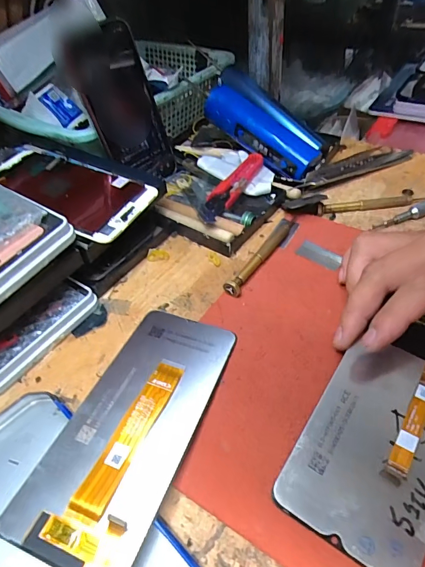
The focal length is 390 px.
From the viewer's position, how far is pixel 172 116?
443 millimetres

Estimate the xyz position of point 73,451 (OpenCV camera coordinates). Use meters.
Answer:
(-0.077, 0.093, 0.213)

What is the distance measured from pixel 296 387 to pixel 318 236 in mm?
150

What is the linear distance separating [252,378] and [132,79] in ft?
0.97

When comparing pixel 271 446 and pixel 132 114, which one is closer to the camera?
pixel 271 446

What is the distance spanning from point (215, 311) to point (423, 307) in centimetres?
14.0

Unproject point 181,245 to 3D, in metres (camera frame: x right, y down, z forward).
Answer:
(-0.029, -0.035, 0.355)

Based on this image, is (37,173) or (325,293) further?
(37,173)

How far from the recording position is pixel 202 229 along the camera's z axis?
346mm

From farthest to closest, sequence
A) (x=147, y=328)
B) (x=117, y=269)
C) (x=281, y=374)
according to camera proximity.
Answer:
(x=117, y=269) > (x=147, y=328) > (x=281, y=374)

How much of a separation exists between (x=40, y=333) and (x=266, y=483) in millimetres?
179

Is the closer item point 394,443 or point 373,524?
point 373,524

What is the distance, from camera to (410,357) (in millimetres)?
238

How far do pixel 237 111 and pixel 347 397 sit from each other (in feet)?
0.98

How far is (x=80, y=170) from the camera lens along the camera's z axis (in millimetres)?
341

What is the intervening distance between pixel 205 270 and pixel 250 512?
186mm

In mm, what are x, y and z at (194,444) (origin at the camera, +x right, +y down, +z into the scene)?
(-10, 92, 222)

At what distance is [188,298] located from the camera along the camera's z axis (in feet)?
1.02

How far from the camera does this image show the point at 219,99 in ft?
1.30

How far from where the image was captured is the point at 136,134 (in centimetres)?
38.5

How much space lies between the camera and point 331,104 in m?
0.75

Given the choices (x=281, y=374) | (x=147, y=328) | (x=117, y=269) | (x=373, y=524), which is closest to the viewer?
(x=373, y=524)

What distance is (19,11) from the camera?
42.2 cm
